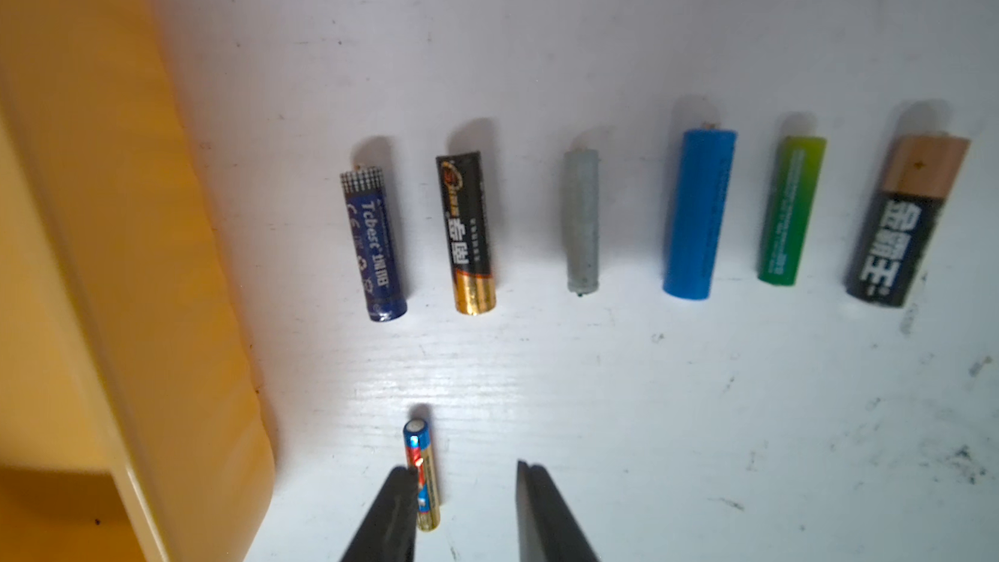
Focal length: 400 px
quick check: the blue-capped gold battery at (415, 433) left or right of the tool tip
Left.
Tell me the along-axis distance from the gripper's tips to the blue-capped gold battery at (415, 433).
1.7 in.
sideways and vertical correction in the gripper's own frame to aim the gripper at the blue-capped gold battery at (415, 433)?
0.7 in left / 1.3 in down.
